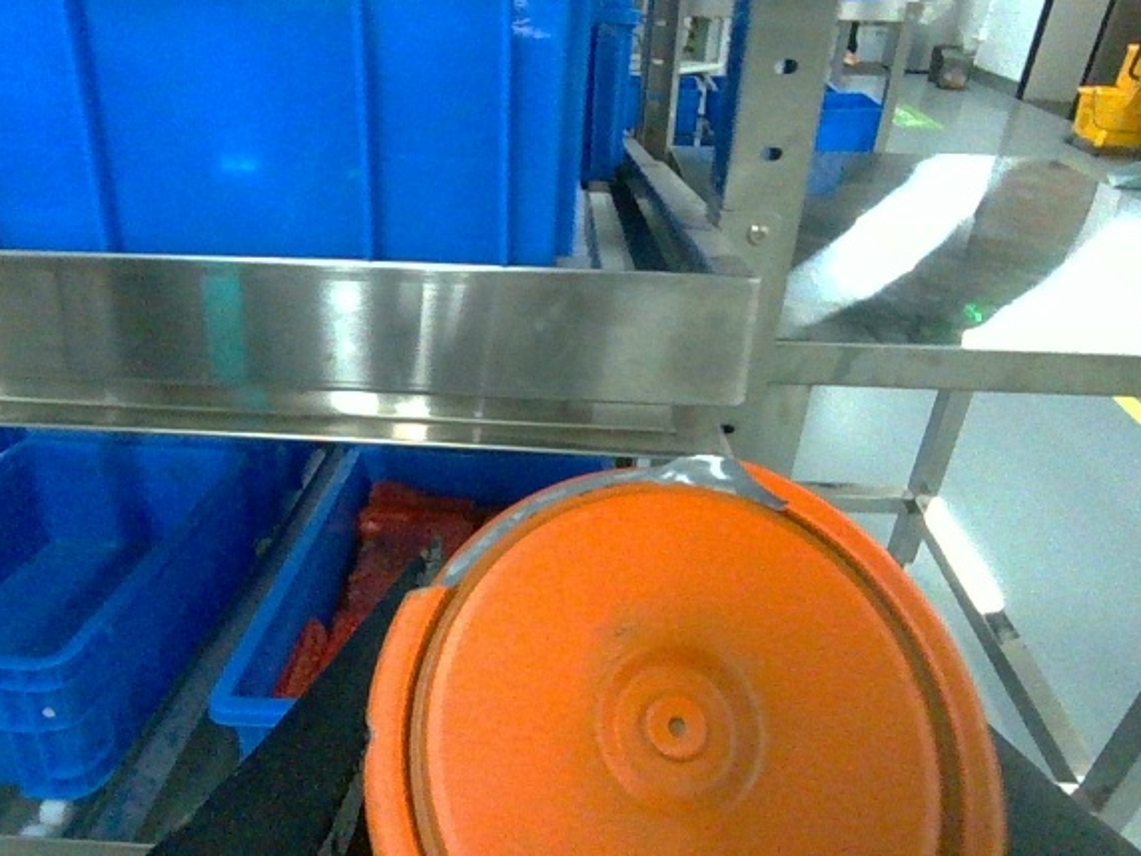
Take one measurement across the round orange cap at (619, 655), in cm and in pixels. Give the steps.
Actual size ≈ 4.9 cm
Opposite edges: (380, 655), (960, 655)
Size in the image = 960 - 380 = 580 px
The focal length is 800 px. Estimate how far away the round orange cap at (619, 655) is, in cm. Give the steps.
Depth = focal length × actual size / size in the image = 800 × 4.9 / 580 = 6.8 cm
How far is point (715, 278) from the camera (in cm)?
38.8
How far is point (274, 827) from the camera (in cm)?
6.0
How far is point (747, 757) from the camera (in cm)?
6.3
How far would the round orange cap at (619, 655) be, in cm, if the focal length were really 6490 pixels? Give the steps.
Depth = focal length × actual size / size in the image = 6490 × 4.9 / 580 = 54.8 cm
